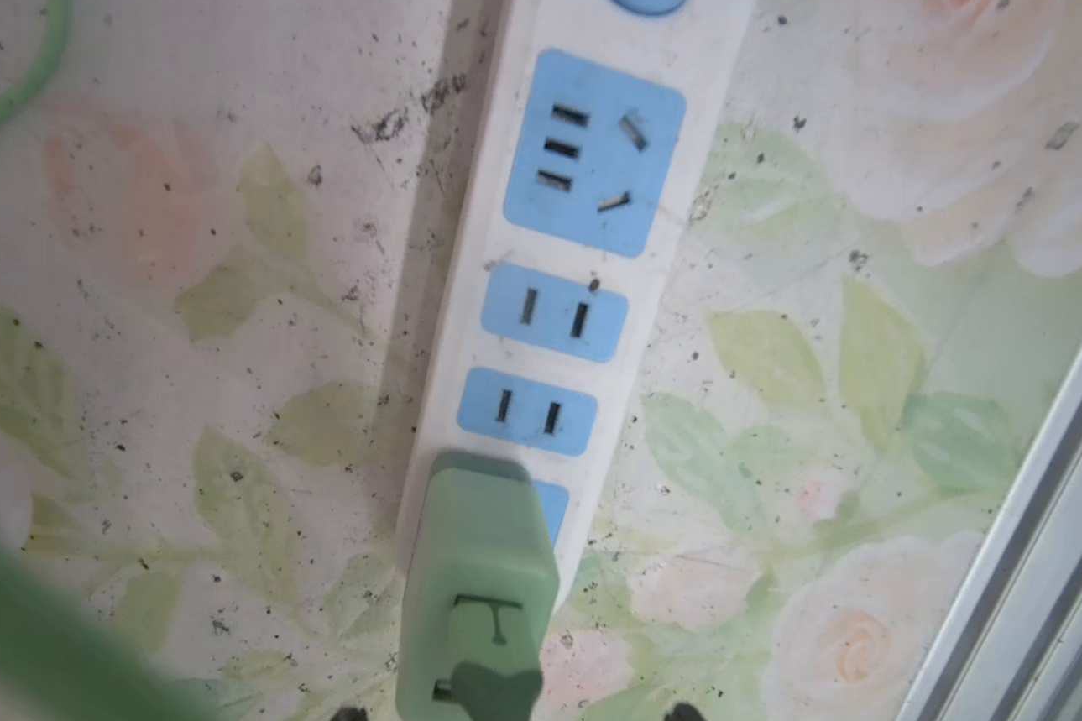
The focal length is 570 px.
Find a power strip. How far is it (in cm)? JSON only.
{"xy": [630, 11], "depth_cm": 11.8}
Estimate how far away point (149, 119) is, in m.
0.14
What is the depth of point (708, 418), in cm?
17.7
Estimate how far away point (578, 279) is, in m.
0.13
